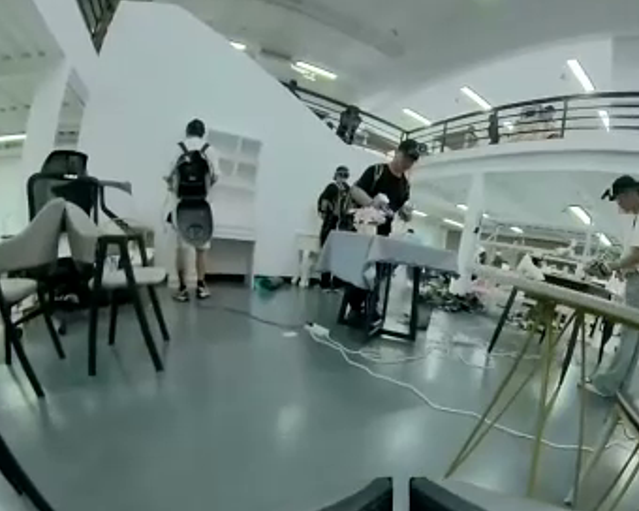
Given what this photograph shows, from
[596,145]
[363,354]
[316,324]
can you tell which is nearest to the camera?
[363,354]

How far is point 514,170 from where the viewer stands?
430.1 cm

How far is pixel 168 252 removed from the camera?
385.2 cm

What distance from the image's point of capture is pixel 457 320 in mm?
3193

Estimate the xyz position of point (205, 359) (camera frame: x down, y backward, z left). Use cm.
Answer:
(55.9, -156.3, 67.2)

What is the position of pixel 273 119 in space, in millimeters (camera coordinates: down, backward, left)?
(-1992, -4287, 713)

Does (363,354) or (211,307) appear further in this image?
(211,307)

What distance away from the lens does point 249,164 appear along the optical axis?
4149mm

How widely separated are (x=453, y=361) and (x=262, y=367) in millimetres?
1326

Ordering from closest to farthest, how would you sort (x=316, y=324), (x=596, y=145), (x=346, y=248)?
(x=346, y=248) → (x=316, y=324) → (x=596, y=145)

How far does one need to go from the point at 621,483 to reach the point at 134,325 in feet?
9.96

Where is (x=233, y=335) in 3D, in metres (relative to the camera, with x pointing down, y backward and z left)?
(0.545, -2.017, 0.628)

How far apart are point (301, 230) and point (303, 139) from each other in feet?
4.59

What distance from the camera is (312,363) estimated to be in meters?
1.62

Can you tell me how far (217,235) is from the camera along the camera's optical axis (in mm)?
3648

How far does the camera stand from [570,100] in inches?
140.93

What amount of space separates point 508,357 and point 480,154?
435.8 cm

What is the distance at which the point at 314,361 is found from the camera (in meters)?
1.64

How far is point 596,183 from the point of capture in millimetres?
3301

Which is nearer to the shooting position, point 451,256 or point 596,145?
point 451,256

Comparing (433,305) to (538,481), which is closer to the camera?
(538,481)

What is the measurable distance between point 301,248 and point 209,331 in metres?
2.62

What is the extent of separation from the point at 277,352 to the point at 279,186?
313.7 centimetres
